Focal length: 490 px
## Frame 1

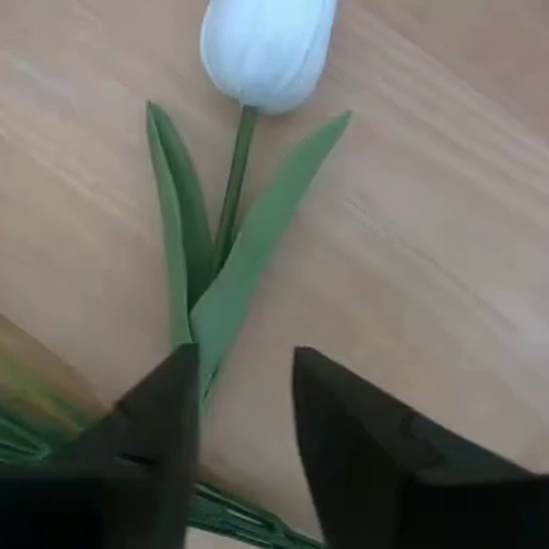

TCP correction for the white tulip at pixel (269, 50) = Right: 0.6 cm, then up: 6.5 cm.
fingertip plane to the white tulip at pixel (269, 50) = 4.2 cm.
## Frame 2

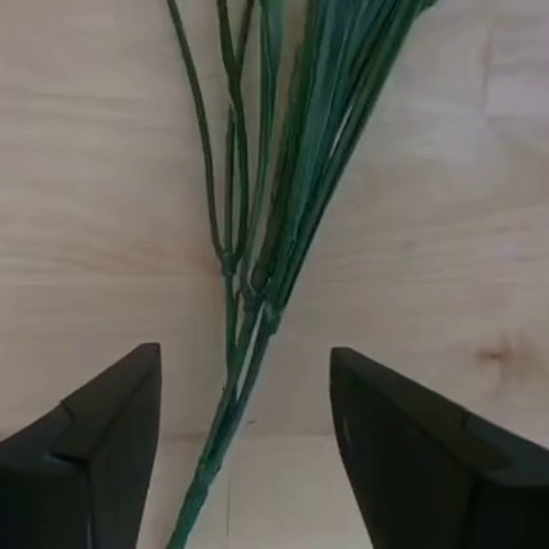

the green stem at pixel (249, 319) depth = 14.0 cm.
